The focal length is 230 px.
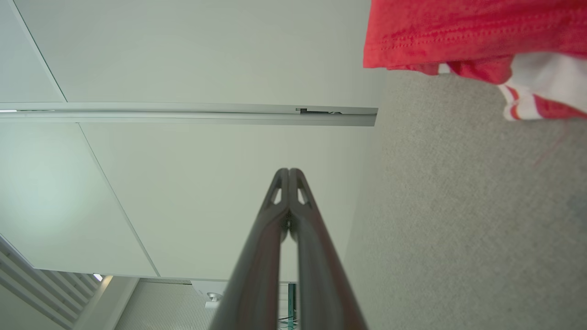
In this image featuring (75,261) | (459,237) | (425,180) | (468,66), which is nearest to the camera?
(468,66)

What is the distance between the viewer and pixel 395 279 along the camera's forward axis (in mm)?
283

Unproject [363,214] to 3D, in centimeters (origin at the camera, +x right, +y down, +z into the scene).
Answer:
(13.9, 10.1, 43.1)

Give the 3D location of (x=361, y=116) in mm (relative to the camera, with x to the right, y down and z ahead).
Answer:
(221, -146, 717)

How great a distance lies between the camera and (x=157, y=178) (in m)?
0.865

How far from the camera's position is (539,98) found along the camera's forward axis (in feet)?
0.357

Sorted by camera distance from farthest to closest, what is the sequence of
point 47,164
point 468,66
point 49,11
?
point 47,164
point 49,11
point 468,66

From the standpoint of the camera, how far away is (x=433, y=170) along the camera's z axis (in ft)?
0.702

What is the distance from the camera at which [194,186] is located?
889 millimetres

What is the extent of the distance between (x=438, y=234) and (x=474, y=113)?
111 mm

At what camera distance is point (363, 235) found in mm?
425

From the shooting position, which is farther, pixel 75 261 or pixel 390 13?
pixel 75 261

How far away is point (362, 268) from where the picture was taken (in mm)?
422

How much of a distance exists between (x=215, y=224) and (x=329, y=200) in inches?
20.97

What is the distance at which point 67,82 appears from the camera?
0.655 m

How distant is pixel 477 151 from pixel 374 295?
292 mm

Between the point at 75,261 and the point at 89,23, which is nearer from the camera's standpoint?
the point at 89,23

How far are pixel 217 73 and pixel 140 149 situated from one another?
41.9 cm

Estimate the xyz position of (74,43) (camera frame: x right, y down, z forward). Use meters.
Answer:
(-0.606, -0.331, 0.591)

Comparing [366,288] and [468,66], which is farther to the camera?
[366,288]

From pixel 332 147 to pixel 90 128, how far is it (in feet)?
2.738

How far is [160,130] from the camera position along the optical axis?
74.7 cm

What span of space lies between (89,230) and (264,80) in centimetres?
116.0
